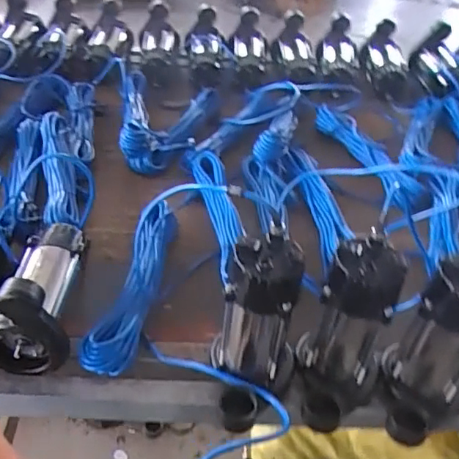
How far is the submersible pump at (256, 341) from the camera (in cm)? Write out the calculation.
Edge pixels: (272, 224), (249, 428)
Actual size ≈ 26.6 cm
Apparent size = √((272 − 249)² + (428 − 224)²) = 205 px
Focal length ≈ 530 px
Depth = focal length × actual size / apparent size = 530 × 26.6 / 205 = 68.8 cm
